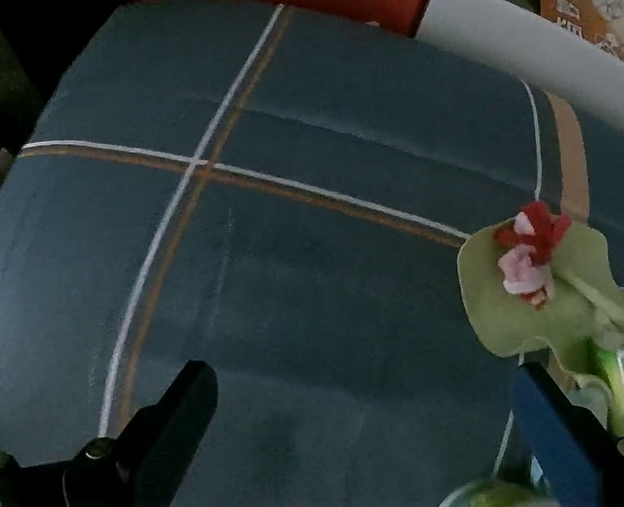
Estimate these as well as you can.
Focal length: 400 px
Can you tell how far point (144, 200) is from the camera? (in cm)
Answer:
Approximately 20.0 cm.
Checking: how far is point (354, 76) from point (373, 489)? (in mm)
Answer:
Approximately 242 mm.
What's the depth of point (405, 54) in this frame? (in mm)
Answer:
Approximately 256 mm.
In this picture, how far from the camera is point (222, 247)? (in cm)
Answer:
Approximately 19.6 cm.
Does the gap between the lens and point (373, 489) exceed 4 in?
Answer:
Yes.
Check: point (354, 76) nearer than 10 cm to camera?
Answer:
No.
